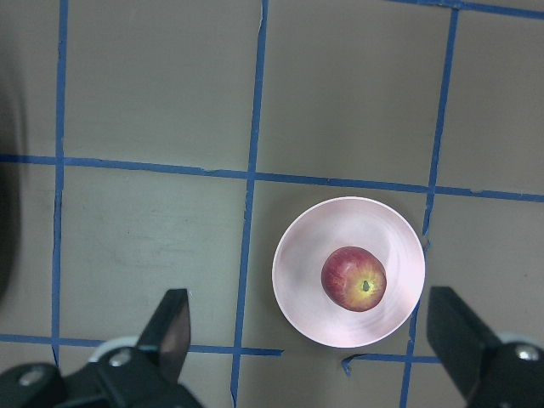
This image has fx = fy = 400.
Prompt: The apple at pixel <354, 280> width? [millimetres] Digits only.
Response: 77

Prompt: How much is the width of the bowl at pixel <342, 221>? [millimetres] Digits only.
Response: 196

